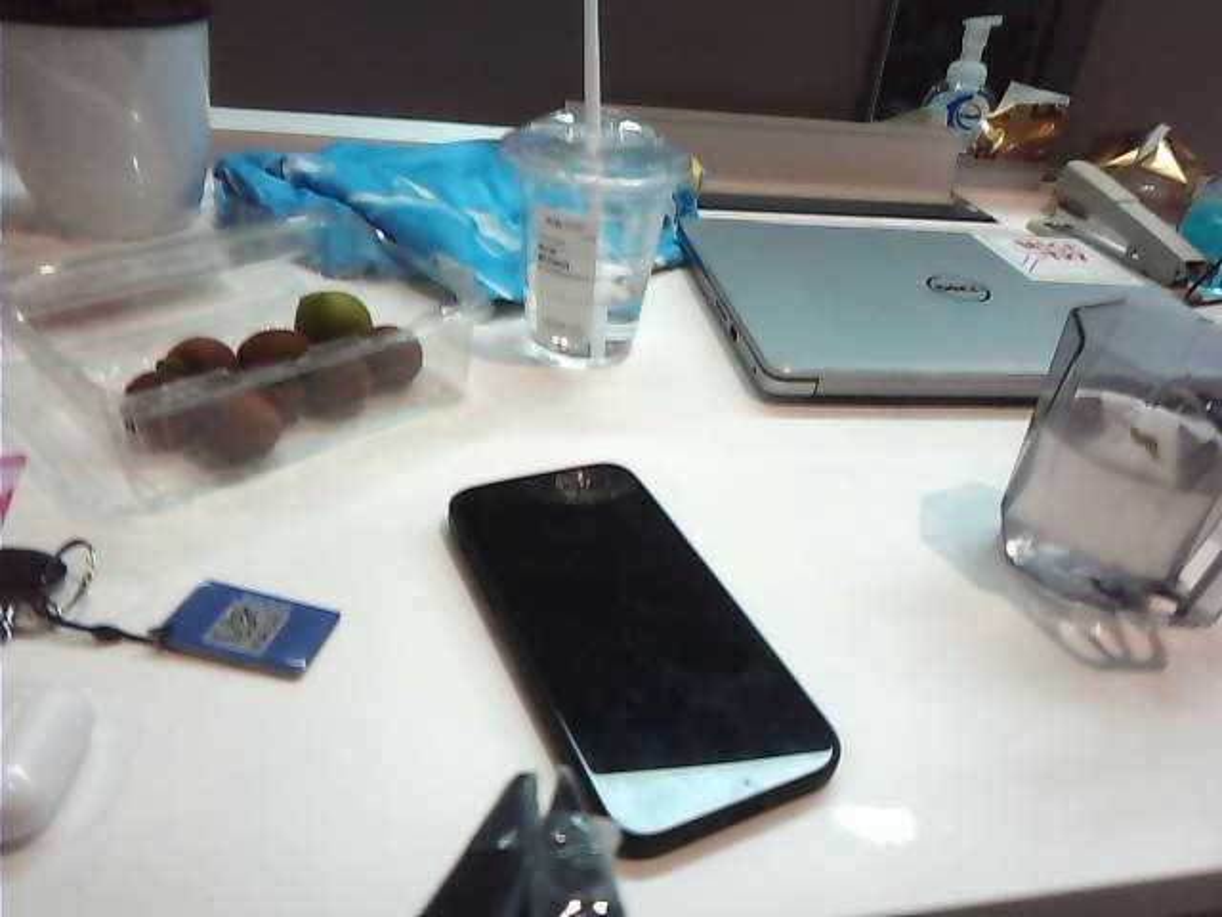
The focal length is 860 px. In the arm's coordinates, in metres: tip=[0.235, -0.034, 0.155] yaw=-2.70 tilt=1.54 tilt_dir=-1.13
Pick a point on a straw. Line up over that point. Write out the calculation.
Straw: pixel (592, 77)
Where the gripper would land: below the picture
Gap right in the picture ≈ -0.017 m
Gap up in the picture ≈ 0.418 m
Picture right, in the arm's axes = (cos(yaw), sin(yaw)) = (cos(-2.70), sin(-2.70)) = (-0.904, -0.427)
Picture up, in the arm's axes = (-sin(yaw), cos(yaw)) = (0.427, -0.904)
Move = gap right * picture right + gap up * picture up = -0.017 * (-0.904, -0.427) + 0.418 * (0.427, -0.904) = (0.194, -0.371) m
Goal = tip + move = (0.235, -0.034) + (0.194, -0.371) = (0.429, -0.405) m
Length of the move = sqrt(0.194^2 + (-0.371)^2) = 0.419 m
Lined up to begin with (within 0.02 m)? 0.419 >= 0.02, so no
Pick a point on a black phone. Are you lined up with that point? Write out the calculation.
Black phone: pixel (640, 640)
Where the gripper would land: below the picture
Gap right in the picture ≈ 0.022 m
Gap up in the picture ≈ 0.157 m
Picture right, in the arm's axes = (cos(yaw), sin(yaw)) = (cos(-2.70), sin(-2.70)) = (-0.904, -0.427)
Picture up, in the arm's axes = (-sin(yaw), cos(yaw)) = (0.427, -0.904)
Move = gap right * picture right + gap up * picture up = 0.022 * (-0.904, -0.427) + 0.157 * (0.427, -0.904) = (0.047, -0.151) m
Goal = tip + move = (0.235, -0.034) + (0.047, -0.151) = (0.282, -0.185) m
Length of the move = sqrt(0.047^2 + (-0.151)^2) = 0.158 m
Lined up (within 0.02 m)? 0.158 >= 0.02, so no
